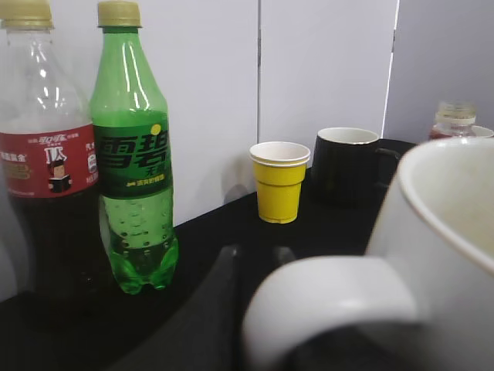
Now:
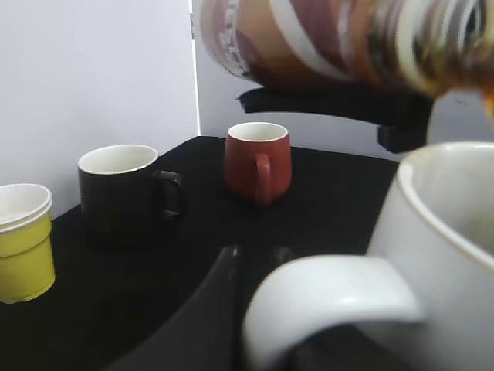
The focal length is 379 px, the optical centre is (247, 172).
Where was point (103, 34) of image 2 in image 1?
[333, 42]
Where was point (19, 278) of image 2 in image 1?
[280, 205]
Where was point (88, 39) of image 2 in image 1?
[324, 45]
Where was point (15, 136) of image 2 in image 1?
[272, 111]
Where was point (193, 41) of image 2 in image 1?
[392, 54]
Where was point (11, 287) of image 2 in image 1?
[273, 211]
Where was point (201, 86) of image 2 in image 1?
[392, 94]
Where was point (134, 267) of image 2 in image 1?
[353, 219]
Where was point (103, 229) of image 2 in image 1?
[329, 187]
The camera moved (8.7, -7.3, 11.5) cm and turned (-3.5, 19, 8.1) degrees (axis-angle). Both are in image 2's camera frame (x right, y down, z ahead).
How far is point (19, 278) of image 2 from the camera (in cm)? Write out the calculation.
Same point in image 1: (280, 205)
Lens distortion: small
With the camera's turn undone = (280, 205) rotated by (3.5, -19, -8.1) degrees = (156, 186)
Disparity in x = 156 − 19 = 137 px
Pixels from centre = 156 − 247 = -91 px
Depth = (focal length × move right − pixels from centre × move ahead) ÷ disparity = (379 × 8.7 − (-91) × 11.5) ÷ 137 = (3297.3 − (-1046.5)) ÷ 137 = 4343.8 ÷ 137 = 31.7 cm
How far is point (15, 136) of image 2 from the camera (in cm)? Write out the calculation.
Same point in image 1: (272, 111)
Lens distortion: small
With the camera's turn undone = (272, 111) rotated by (3.5, -19, -8.1) degrees = (133, 90)
Disparity in x = 133 − 15 = 118 px
Pixels from centre = 133 − 247 = -114 px
Depth = (focal length × move right − pixels from centre × move ahead) ÷ disparity = (379 × 8.7 − (-114) × 11.5) ÷ 118 = (3297.3 − (-1311)) ÷ 118 = 4608.3 ÷ 118 = 39.1 cm
